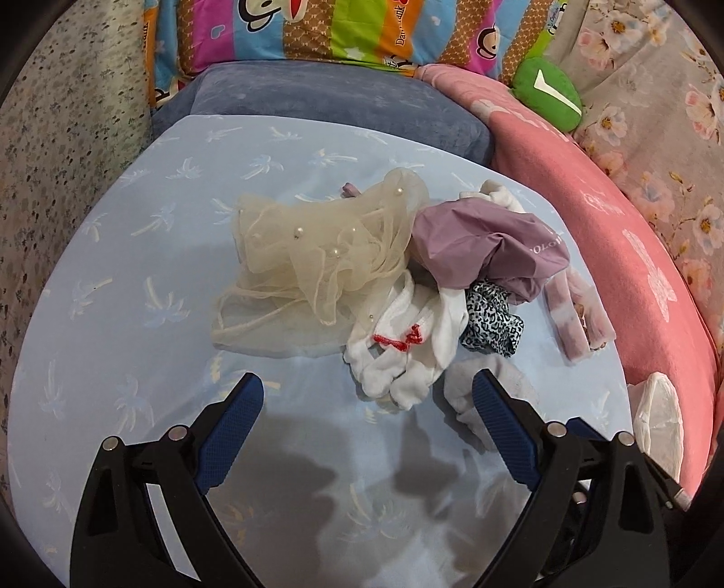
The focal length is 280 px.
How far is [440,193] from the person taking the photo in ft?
0.998

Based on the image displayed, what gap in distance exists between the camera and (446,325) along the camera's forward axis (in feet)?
0.529

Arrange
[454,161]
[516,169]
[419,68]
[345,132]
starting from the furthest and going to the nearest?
1. [419,68]
2. [516,169]
3. [454,161]
4. [345,132]

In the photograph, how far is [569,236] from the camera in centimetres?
36.7

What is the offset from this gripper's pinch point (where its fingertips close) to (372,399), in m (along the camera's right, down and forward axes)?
(0.003, 0.030, 0.035)

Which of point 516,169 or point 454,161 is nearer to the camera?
point 454,161

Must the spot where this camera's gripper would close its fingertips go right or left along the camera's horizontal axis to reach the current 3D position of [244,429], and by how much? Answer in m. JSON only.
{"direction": "left", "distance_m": 0.047}

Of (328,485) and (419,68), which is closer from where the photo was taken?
(328,485)

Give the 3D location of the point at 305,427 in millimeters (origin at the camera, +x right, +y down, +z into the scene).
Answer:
(-37, 77, 147)

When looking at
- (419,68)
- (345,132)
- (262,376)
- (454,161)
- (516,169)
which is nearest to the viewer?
(262,376)

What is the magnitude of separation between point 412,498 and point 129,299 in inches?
9.48

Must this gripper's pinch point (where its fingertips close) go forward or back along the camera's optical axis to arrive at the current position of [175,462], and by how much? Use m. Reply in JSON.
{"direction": "back", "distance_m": 0.078}

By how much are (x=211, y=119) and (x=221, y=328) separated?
35.3cm

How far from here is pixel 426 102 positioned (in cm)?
57.1

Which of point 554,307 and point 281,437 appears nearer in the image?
point 281,437

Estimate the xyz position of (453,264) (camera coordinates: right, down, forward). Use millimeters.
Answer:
(51, -19, 161)

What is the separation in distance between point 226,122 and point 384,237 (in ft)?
1.097

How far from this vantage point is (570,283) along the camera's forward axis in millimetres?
249

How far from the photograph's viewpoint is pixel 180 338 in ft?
0.499

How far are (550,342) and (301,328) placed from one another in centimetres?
23.0

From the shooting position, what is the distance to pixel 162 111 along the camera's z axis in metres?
0.465

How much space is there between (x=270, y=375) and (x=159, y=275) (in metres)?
0.121

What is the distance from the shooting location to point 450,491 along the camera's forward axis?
14.2 centimetres

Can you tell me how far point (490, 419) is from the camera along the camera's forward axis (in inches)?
3.69

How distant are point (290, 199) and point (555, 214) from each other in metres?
0.434

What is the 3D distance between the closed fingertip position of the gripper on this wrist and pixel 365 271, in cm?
5.6

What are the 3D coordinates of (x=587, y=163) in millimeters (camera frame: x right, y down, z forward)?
(726, -437, 628)
